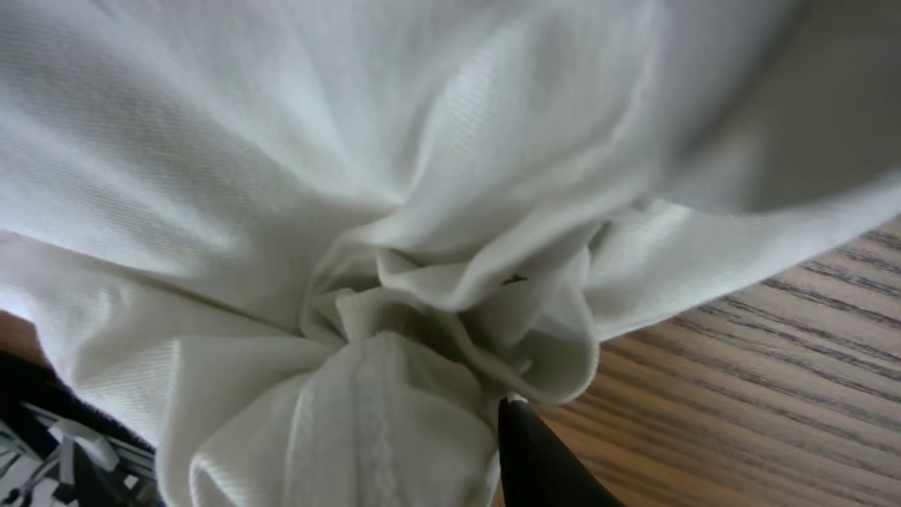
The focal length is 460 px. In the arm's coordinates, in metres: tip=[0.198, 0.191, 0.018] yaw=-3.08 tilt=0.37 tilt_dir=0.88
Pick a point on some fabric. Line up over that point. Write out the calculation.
Fabric: at (355, 199)
Going straight down, the gripper lands at: (463, 357)
Offset right in the picture ≈ -0.029 m
Offset up in the picture ≈ 0.031 m
Picture right, in the arm's axes = (cos(yaw), sin(yaw)) = (cos(-3.08), sin(-3.08)) = (-0.998, -0.062)
Picture up, in the arm's axes = (-sin(yaw), cos(yaw)) = (0.062, -0.998)
Move = offset right × picture right + offset up × picture up = -0.029 × (-0.998, -0.062) + 0.031 × (0.062, -0.998) = (0.031, -0.029) m
New position = tip + move = (0.198, 0.191) + (0.031, -0.029) = (0.229, 0.162) m
Distance to move = √(0.031² + (-0.029)²) = 0.042 m
Lined up to begin with (within 0.02 m)? 0.042 ≥ 0.02, so no
